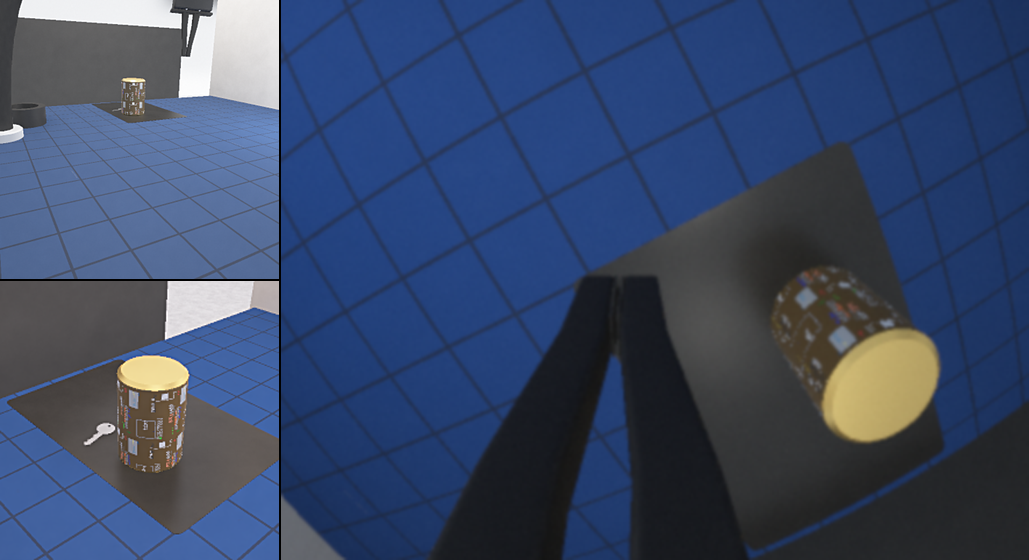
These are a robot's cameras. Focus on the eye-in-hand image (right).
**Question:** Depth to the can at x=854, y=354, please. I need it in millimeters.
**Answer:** 255 mm

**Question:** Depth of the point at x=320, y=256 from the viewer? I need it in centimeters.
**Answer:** 32.4 cm

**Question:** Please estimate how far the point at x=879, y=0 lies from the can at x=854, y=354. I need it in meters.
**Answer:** 0.230 m

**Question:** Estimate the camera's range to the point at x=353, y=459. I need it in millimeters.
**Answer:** 388 mm

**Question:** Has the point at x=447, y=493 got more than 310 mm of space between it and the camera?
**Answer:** yes

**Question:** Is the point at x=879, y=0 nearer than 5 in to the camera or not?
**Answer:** no

